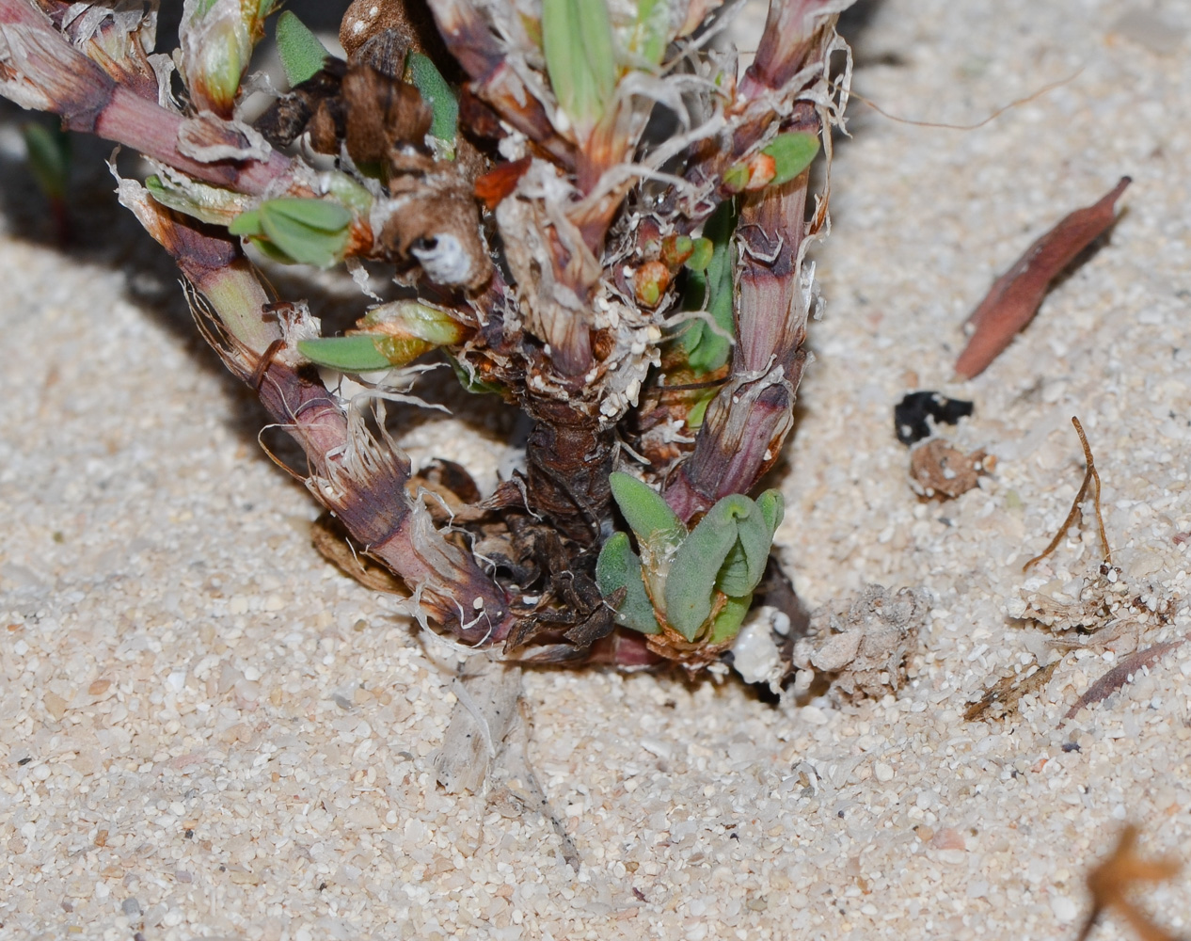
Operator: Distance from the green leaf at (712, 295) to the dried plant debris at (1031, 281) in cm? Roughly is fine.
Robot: 3cm
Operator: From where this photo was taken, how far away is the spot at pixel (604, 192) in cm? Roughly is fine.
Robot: 9cm
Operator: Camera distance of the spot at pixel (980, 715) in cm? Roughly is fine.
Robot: 11cm
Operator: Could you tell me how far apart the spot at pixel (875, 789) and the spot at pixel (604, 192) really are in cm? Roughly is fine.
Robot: 4cm
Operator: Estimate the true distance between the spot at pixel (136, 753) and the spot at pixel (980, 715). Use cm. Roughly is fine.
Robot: 5cm
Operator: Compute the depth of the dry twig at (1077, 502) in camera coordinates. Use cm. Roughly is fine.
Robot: 11cm
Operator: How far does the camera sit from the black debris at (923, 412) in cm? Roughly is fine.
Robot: 13cm
